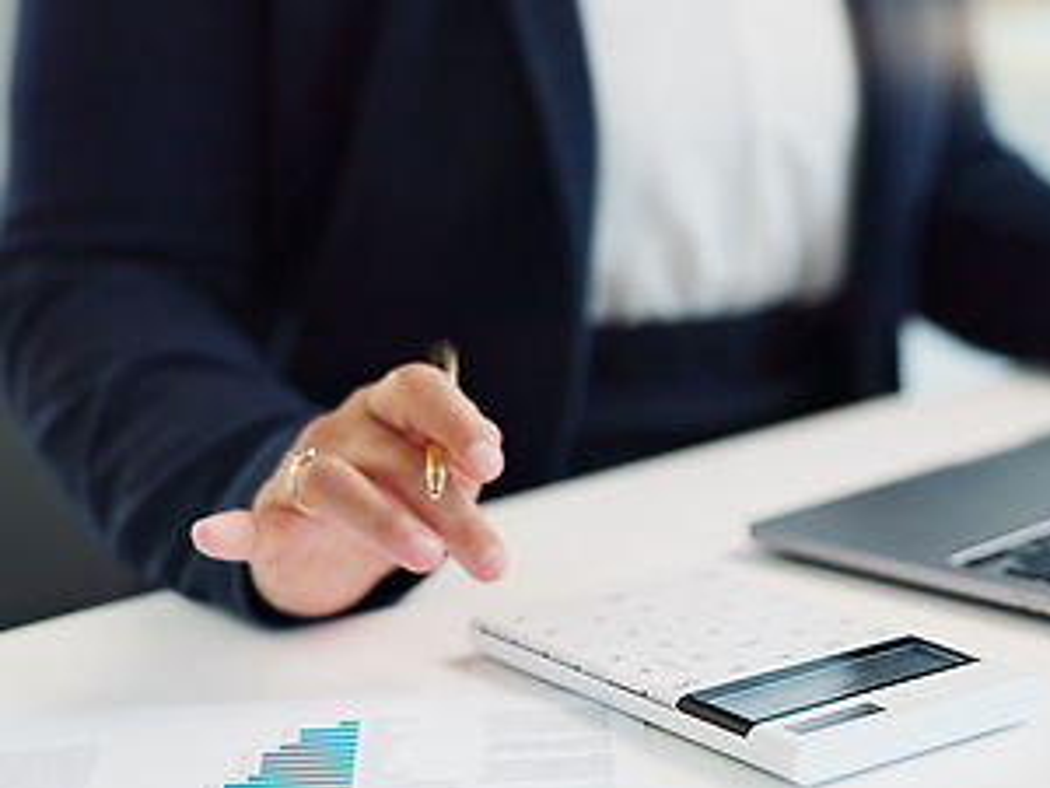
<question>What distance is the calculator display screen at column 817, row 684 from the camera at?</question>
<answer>approximately 89.0 cm</answer>
